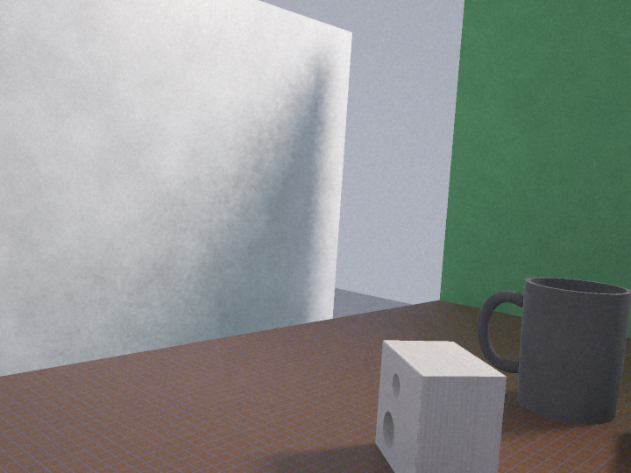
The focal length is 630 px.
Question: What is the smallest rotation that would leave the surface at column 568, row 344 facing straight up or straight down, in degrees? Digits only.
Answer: 89

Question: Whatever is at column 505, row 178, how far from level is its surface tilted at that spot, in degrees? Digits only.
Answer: 90

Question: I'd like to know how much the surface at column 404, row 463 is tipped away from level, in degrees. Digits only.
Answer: 90

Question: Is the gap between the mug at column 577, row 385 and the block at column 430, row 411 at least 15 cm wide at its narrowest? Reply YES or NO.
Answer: NO

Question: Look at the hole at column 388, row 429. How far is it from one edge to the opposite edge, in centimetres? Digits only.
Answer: 2

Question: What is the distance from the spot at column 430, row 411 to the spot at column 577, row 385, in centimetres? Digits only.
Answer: 18

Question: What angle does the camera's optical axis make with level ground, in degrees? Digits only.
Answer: 5

